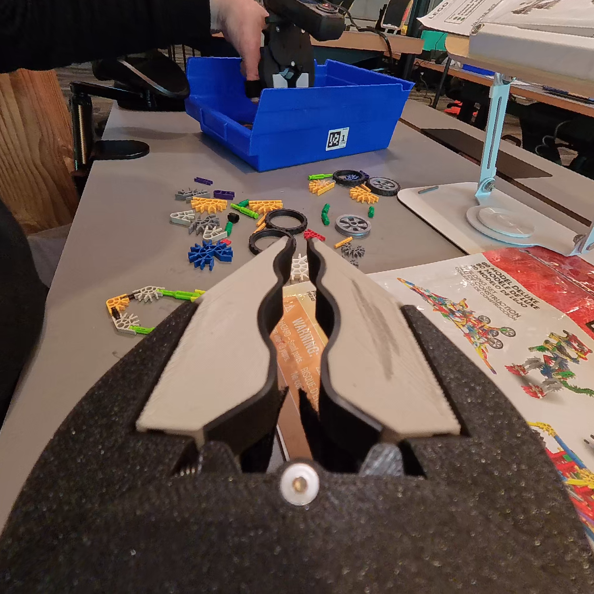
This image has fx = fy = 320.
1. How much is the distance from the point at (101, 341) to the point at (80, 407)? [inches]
6.7 in
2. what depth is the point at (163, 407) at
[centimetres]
6.9 cm
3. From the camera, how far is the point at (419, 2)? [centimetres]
93.7 cm
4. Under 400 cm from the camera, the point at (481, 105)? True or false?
true
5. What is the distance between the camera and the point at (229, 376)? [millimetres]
75 mm
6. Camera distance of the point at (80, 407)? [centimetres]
7.0 cm
